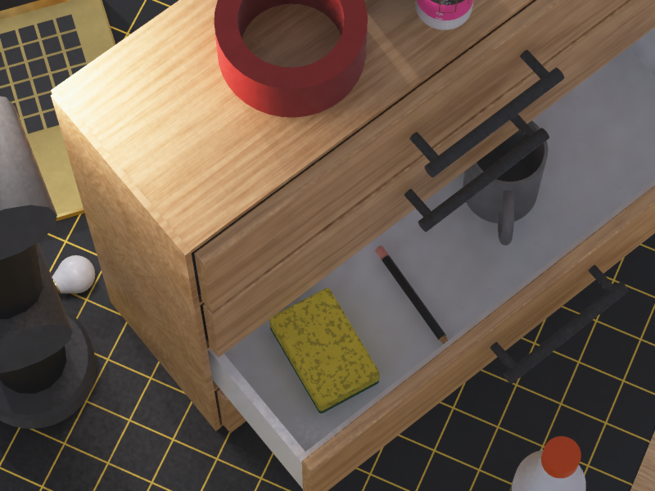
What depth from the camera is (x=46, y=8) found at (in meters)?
2.004

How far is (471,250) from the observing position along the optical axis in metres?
1.798

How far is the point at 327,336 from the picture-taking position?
1744 millimetres

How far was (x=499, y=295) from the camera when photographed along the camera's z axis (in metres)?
1.783

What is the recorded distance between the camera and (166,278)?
61.72 inches

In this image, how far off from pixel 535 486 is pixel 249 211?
367mm

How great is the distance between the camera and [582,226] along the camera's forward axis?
1.807 m

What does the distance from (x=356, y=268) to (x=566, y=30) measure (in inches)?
12.47

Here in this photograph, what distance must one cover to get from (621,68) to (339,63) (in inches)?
19.41

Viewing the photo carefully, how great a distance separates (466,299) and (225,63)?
0.416 metres

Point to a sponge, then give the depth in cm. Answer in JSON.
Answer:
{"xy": [324, 350], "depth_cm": 173.9}

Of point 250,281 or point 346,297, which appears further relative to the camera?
point 346,297

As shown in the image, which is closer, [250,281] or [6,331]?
[250,281]

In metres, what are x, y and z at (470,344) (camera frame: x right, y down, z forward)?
(0.116, 0.081, 1.661)

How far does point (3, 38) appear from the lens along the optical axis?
1991mm

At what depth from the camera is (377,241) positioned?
180.1 centimetres

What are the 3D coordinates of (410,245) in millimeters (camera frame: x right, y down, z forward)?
(73, 0, 1800)

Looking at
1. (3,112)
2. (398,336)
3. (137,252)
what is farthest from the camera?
(398,336)
